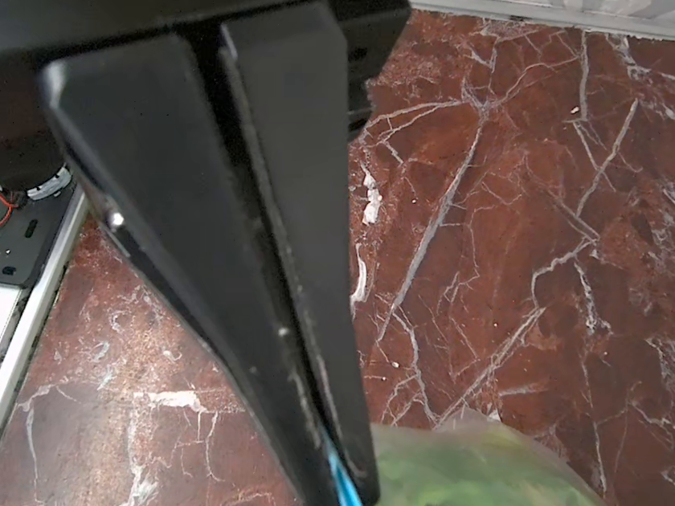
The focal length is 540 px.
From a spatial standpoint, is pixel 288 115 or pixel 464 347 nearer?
pixel 288 115

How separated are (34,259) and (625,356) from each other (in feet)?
1.515

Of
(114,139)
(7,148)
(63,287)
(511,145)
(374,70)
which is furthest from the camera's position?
(511,145)

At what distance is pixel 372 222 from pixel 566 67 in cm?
24.8

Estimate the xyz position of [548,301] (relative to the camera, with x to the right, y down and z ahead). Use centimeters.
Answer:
(16.8, 3.5, 42.4)

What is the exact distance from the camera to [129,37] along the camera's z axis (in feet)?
0.255

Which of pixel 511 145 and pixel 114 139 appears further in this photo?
pixel 511 145

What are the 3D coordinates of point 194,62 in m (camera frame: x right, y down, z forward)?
(-0.021, -0.027, 0.081)

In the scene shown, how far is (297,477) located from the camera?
0.304ft

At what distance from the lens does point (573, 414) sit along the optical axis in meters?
0.392

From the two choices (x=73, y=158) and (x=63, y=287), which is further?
(x=63, y=287)

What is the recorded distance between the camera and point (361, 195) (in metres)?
0.463

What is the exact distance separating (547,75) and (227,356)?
1.662ft

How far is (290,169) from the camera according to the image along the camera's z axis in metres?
0.086

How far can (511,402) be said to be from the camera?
396mm

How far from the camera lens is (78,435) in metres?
0.396

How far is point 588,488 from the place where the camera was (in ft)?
1.220

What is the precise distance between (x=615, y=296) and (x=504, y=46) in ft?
0.820

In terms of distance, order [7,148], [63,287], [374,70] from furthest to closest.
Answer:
[63,287] > [374,70] > [7,148]

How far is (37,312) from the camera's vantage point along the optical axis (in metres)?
0.430

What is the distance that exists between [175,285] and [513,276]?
1.271 feet

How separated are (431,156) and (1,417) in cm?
38.3

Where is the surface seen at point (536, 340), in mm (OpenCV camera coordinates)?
(154, 62, 413)
